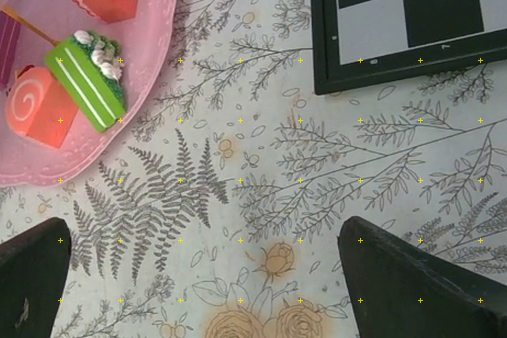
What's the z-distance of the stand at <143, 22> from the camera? 15.0 inches
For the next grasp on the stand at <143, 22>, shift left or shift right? left
